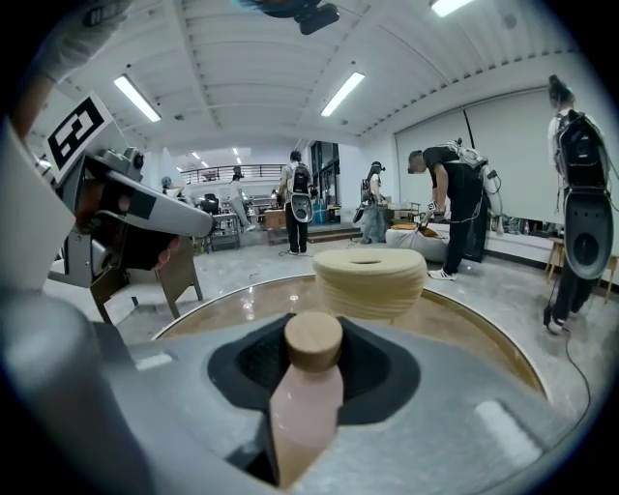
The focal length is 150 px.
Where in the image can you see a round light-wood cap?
[311,340]

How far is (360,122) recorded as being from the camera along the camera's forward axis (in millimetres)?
3064

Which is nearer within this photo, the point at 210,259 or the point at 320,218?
the point at 210,259

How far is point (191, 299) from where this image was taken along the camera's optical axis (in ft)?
3.711

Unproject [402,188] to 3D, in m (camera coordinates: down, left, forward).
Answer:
(-1.417, -2.242, 3.169)

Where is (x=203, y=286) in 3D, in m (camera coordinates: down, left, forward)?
(0.483, 1.257, 1.419)

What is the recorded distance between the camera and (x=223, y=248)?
10.875 feet

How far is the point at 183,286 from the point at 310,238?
2.791 meters

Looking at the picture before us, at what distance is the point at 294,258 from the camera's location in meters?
2.282

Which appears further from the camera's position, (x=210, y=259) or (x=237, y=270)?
(x=210, y=259)

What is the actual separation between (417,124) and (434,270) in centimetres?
327.8

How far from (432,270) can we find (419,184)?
2.351 m

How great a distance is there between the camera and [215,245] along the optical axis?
127.47 inches

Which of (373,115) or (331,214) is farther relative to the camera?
(331,214)

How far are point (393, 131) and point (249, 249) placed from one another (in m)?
4.508

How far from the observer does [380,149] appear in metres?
3.311

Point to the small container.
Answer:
[309,397]

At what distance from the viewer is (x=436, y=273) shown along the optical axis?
1348 mm

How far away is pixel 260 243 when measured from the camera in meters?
3.660
